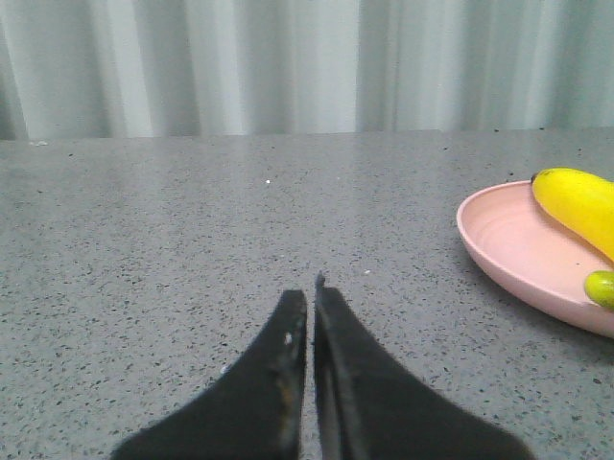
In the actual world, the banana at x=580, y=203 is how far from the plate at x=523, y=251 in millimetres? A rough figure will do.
47 millimeters
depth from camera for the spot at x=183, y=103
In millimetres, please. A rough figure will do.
684 millimeters
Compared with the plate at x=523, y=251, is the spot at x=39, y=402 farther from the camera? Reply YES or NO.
NO
